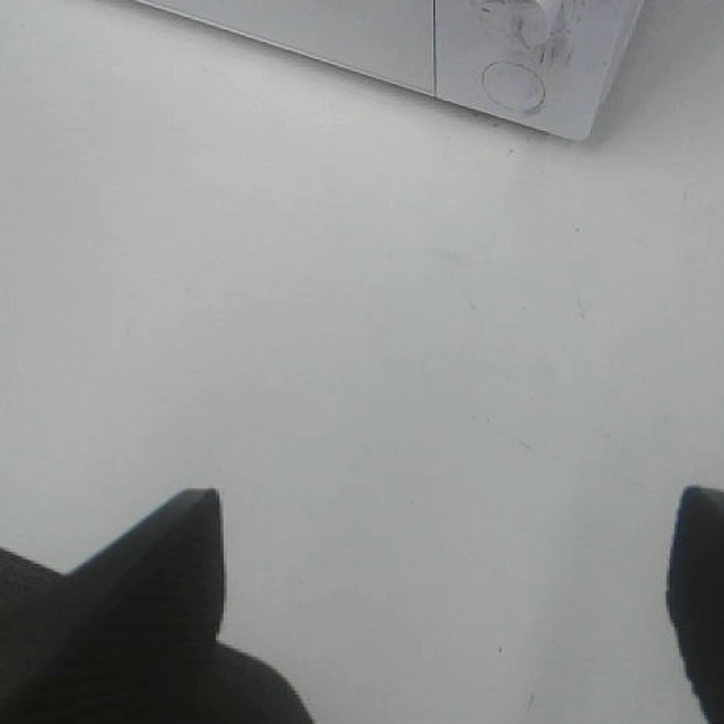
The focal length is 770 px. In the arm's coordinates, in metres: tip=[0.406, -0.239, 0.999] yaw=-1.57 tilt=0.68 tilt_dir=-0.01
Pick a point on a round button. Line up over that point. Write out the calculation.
Round button: at (515, 86)
Where the gripper would land: (431, 579)
Offset right in the picture ≈ 0.044 m
Offset up in the picture ≈ 0.258 m
Picture right, in the arm's axes = (cos(yaw), sin(yaw)) = (cos(-1.57), sin(-1.57)) = (0.001, -1.000)
Picture up, in the arm's axes = (-sin(yaw), cos(yaw)) = (1.000, 0.001)
Move = offset right × picture right + offset up × picture up = 0.044 × (0.001, -1.000) + 0.258 × (1.000, 0.001) = (0.258, -0.044) m
Goal = tip + move = (0.406, -0.239) + (0.258, -0.044) = (0.664, -0.283) m
Distance to move = √(0.258² + (-0.044)²) = 0.262 m
Lined up before moving (within 0.02 m)? 0.262 ≥ 0.02, so no
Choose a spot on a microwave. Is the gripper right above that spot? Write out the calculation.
Microwave: at (535, 62)
Where the gripper would land: (431, 579)
Offset right in the picture ≈ 0.052 m
Offset up in the picture ≈ 0.256 m
Picture right, in the arm's axes = (cos(yaw), sin(yaw)) = (cos(-1.57), sin(-1.57)) = (0.001, -1.000)
Picture up, in the arm's axes = (-sin(yaw), cos(yaw)) = (1.000, 0.001)
Move = offset right × picture right + offset up × picture up = 0.052 × (0.001, -1.000) + 0.256 × (1.000, 0.001) = (0.256, -0.052) m
Goal = tip + move = (0.406, -0.239) + (0.256, -0.052) = (0.662, -0.291) m
Distance to move = √(0.256² + (-0.052)²) = 0.261 m
Lined up (within 0.02 m)? 0.261 ≥ 0.02, so no
